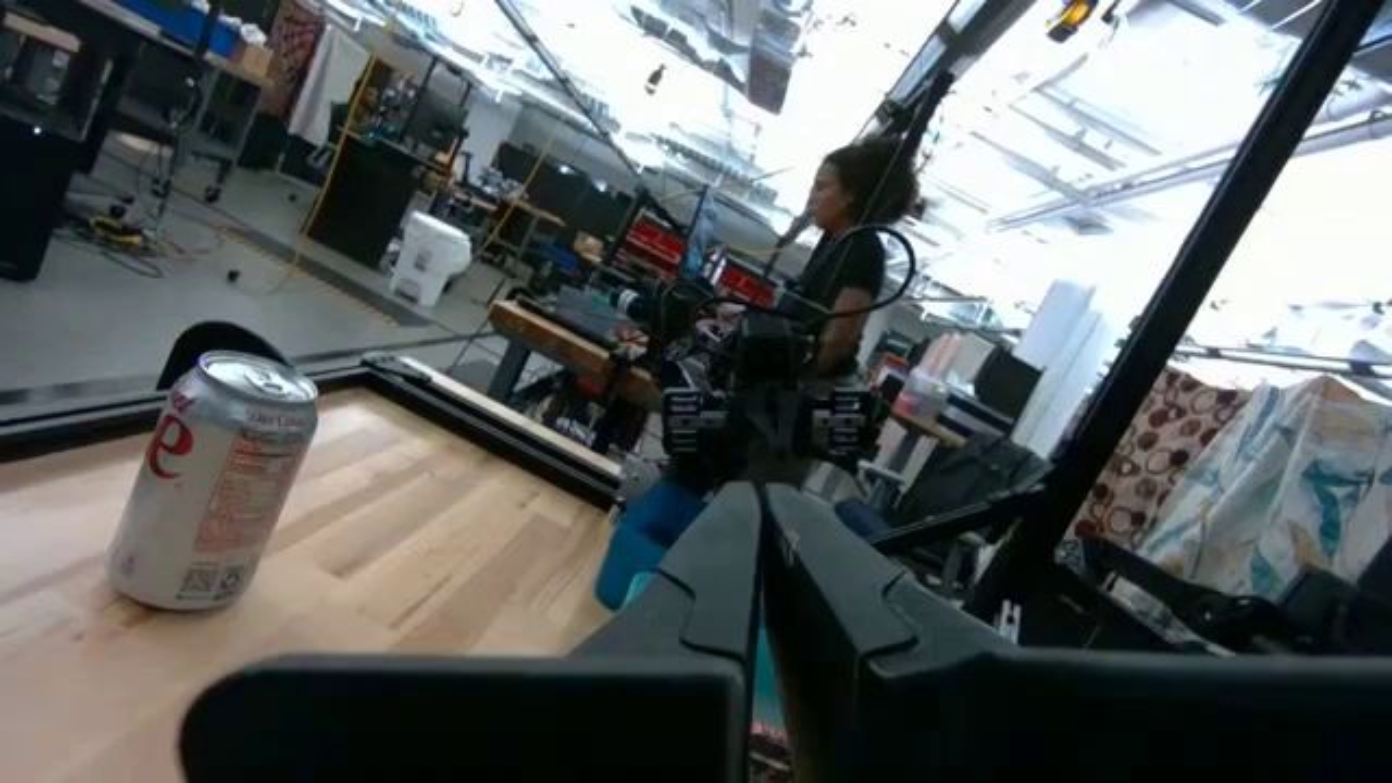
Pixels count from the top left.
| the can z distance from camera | 13.0 inches. |
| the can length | 5.1 inches. |
